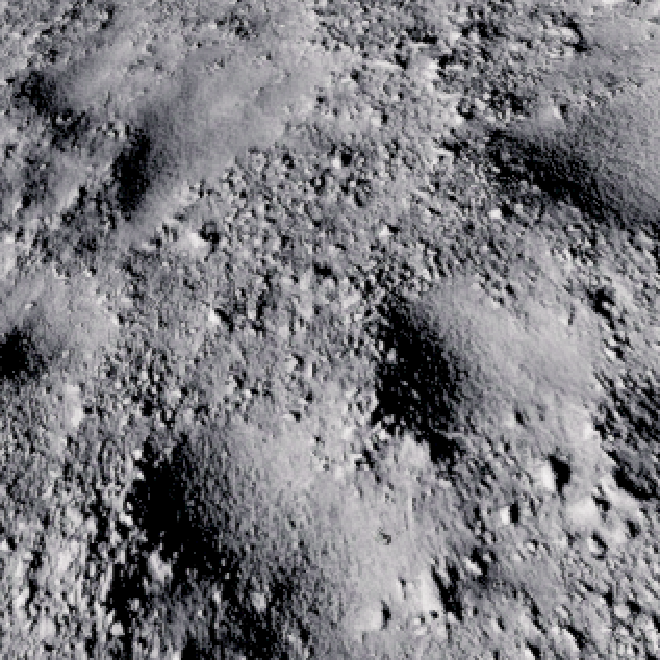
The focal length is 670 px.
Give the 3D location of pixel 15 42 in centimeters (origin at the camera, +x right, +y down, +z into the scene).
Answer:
(-298, -273, 588)

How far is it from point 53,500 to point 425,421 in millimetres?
1533

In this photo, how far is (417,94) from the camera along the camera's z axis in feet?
12.0

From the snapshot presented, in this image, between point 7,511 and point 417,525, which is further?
point 7,511

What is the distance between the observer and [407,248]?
9.92ft

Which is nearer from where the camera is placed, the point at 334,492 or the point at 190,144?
the point at 334,492

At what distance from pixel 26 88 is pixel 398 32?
3.17 metres

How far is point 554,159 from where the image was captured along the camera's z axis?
120 inches

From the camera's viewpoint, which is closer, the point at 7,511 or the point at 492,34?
the point at 7,511

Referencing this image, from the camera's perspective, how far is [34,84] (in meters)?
5.21

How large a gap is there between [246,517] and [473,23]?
10.2 feet

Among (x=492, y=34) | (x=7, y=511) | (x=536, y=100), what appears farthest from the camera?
(x=492, y=34)

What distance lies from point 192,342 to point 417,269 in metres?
1.07

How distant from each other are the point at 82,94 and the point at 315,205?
2.62 m

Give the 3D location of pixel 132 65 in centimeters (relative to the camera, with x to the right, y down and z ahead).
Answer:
(-155, -208, 491)

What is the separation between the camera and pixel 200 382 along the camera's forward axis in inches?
115

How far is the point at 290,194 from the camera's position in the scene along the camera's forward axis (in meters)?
3.47

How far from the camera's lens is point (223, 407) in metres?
2.82

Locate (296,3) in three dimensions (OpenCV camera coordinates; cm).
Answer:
(-25, -249, 473)

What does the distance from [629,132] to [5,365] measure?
10.5 feet

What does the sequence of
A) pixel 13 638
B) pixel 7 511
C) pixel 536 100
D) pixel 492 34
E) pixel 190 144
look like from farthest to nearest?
pixel 190 144 → pixel 492 34 → pixel 536 100 → pixel 7 511 → pixel 13 638

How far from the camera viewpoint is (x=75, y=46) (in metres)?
5.43

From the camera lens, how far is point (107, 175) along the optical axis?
4.08 m
